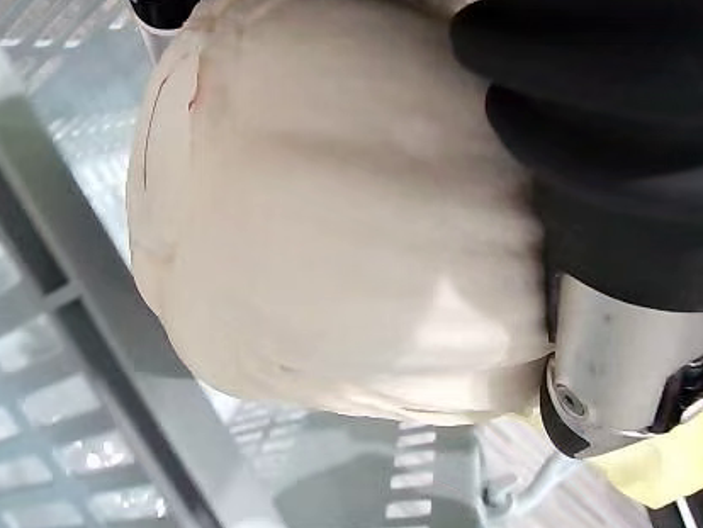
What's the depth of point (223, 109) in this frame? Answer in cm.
~9.1 centimetres
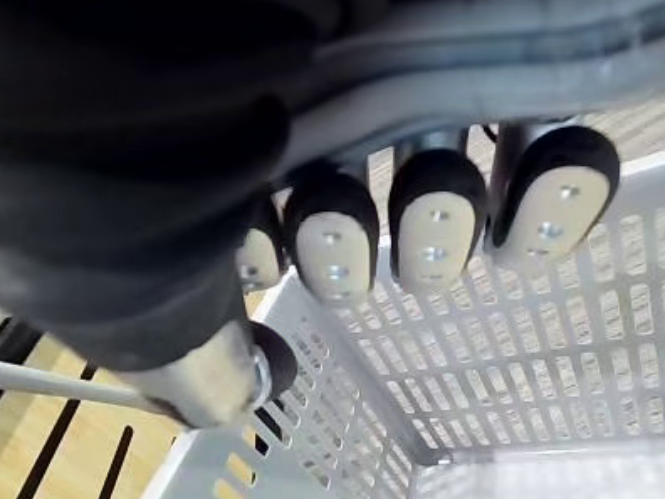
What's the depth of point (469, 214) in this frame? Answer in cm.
~8.8 centimetres
